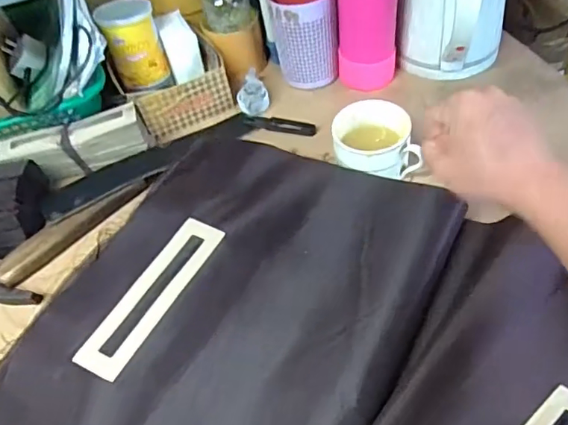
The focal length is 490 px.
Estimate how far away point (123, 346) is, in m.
0.423
